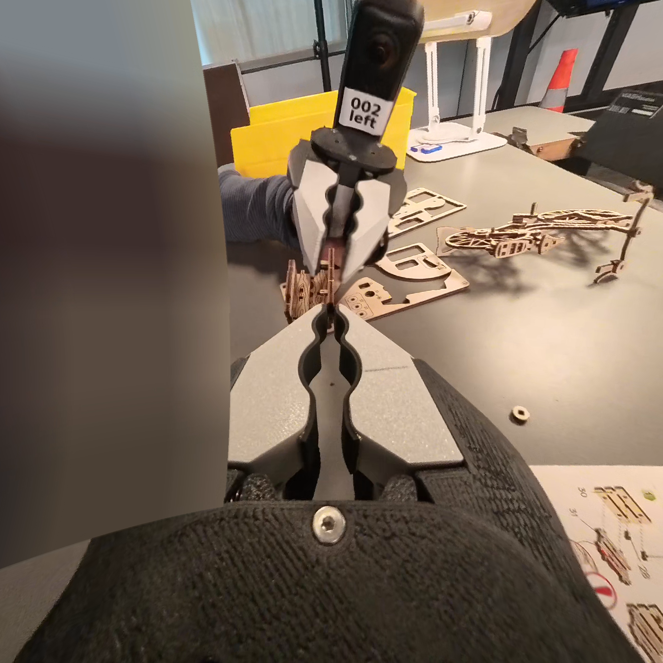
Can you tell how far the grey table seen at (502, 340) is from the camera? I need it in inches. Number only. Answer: 8.3
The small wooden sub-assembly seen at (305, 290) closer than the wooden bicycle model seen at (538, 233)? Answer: yes
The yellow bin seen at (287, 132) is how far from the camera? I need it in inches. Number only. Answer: 16.6
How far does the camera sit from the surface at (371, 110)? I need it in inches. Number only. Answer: 8.7
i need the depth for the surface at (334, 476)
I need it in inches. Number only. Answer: 6.4
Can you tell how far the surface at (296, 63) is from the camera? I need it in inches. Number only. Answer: 85.9
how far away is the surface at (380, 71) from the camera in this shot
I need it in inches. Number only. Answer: 7.6
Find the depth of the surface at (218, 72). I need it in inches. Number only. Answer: 83.6
